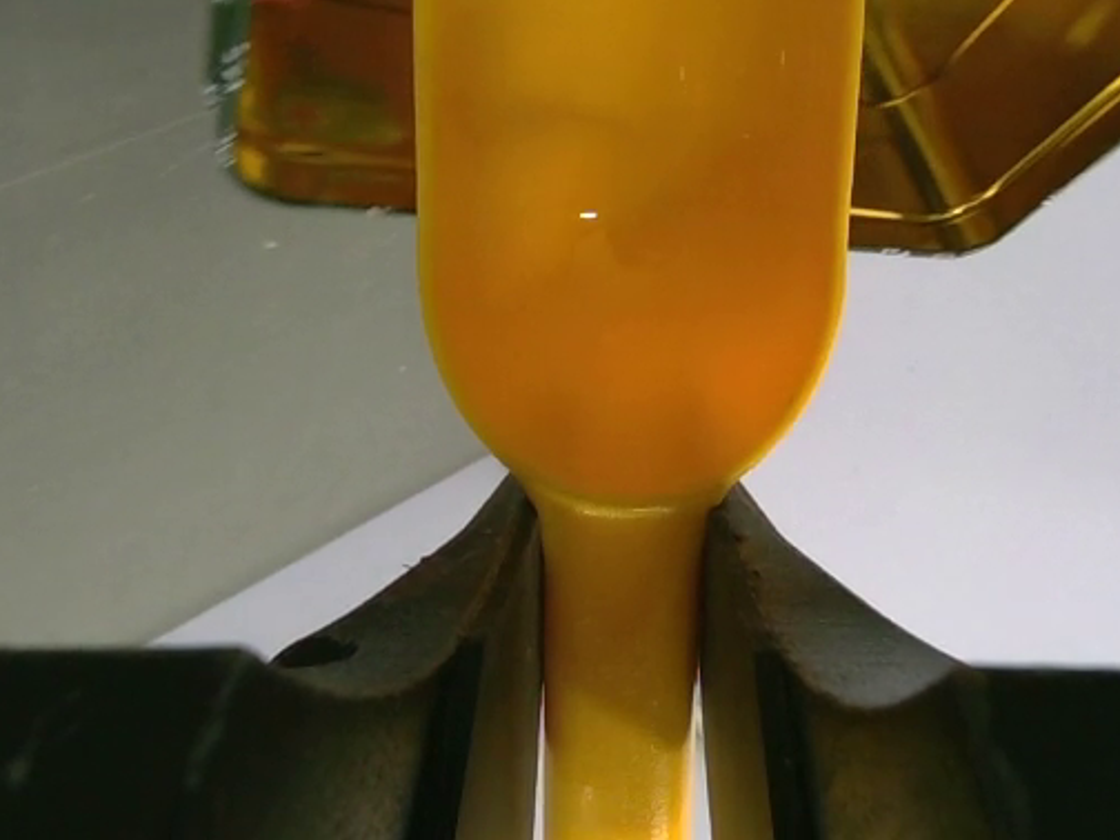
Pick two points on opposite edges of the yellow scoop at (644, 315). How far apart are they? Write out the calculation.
Real span: about 4.9 cm
Endpoints: (427, 315), (836, 315)
Span in pixels = 836 - 427 = 409 px
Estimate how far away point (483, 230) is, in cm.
9.7
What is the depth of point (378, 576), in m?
0.744
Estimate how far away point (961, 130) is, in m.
0.205
